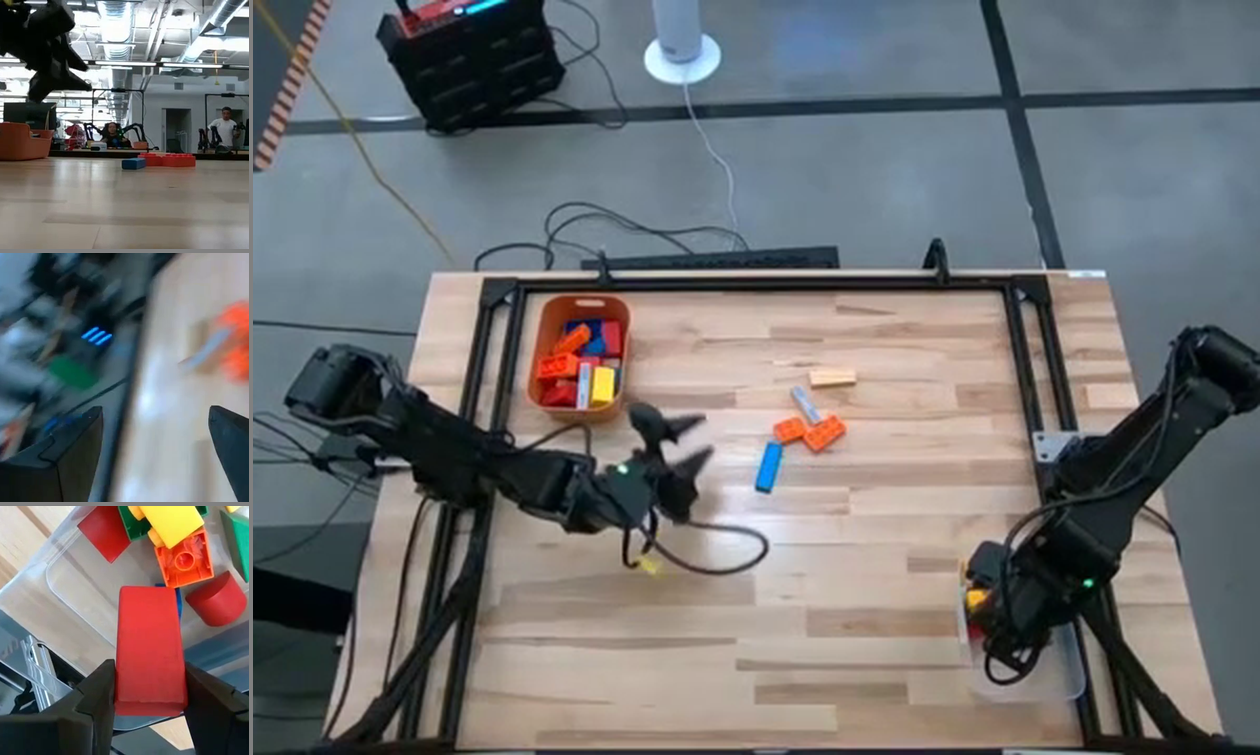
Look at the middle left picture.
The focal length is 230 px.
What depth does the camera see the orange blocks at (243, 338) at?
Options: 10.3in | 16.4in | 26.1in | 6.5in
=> 10.3in
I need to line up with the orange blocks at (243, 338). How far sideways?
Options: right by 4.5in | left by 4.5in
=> right by 4.5in
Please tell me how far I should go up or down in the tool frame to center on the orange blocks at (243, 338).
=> Up by 0.4in.
